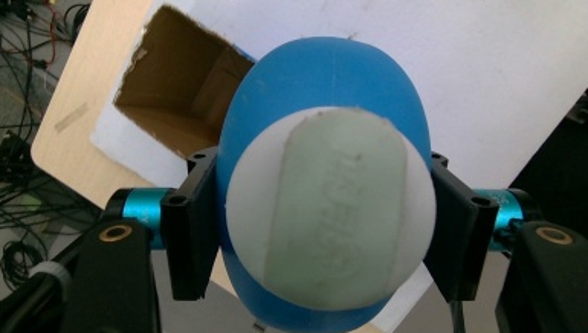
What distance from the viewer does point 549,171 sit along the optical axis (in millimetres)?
498

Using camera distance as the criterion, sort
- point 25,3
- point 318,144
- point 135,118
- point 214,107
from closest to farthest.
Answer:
point 318,144, point 135,118, point 214,107, point 25,3

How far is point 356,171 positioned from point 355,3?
0.390m

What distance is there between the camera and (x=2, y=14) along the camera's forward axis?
1172 mm

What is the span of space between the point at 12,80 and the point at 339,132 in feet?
5.272

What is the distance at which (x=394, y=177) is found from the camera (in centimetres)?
6.4

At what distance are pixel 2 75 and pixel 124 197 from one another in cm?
159.6

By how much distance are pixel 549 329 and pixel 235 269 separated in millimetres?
69

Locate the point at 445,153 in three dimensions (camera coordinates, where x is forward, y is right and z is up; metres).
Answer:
(0.411, 0.185, 0.016)

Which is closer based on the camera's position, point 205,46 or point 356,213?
point 356,213

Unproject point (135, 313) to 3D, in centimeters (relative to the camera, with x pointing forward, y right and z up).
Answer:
(5.1, -2.5, -2.3)

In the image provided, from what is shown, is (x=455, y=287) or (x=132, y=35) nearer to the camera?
(x=455, y=287)

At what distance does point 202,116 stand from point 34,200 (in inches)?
45.19

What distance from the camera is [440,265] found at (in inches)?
3.55

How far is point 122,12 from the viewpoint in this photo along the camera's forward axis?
0.440 m

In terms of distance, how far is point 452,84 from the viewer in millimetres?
397

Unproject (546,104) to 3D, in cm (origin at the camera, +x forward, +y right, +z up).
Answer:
(38.9, 29.2, 7.2)

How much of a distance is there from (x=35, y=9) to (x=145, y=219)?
5.002ft

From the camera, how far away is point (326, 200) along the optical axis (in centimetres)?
6.4

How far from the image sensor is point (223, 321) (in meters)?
1.196

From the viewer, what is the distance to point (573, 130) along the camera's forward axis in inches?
19.41

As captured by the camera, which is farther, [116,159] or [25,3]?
[25,3]

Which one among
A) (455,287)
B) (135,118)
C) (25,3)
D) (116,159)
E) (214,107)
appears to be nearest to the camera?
(455,287)
